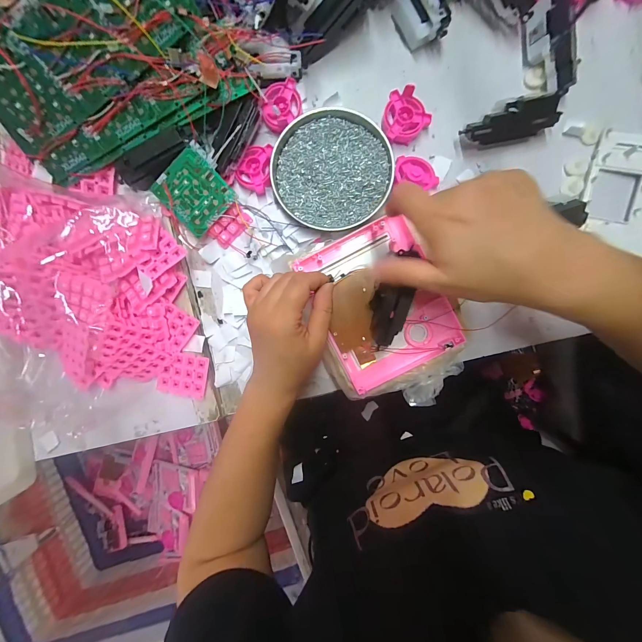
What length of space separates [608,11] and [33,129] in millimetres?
652

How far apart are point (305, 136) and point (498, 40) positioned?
0.256 metres

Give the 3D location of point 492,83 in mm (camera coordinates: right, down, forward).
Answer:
(205, -283, 338)

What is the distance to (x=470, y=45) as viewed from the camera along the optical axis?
1.101 feet

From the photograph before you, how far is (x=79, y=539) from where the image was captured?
93.9cm

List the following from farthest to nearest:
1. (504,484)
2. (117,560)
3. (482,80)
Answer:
(117,560)
(482,80)
(504,484)

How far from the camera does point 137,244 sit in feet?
1.004

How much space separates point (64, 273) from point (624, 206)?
25.24 inches

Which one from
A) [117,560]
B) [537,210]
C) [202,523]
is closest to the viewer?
[537,210]

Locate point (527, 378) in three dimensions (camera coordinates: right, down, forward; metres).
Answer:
(0.651, 0.182, 0.893)

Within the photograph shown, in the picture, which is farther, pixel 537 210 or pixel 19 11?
pixel 19 11

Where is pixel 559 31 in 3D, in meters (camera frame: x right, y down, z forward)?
(0.255, -0.310, 0.303)

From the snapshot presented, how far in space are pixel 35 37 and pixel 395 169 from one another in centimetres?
35.2

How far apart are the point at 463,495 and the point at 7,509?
1179 mm

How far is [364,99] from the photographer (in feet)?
1.122

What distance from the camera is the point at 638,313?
0.190 metres

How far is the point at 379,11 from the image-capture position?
334 mm

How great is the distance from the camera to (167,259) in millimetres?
321

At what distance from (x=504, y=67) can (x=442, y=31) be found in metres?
0.088

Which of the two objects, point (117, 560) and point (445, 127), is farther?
point (117, 560)

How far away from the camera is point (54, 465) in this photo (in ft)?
3.011

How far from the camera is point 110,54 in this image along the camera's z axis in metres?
0.264

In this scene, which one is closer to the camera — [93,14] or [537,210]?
[537,210]
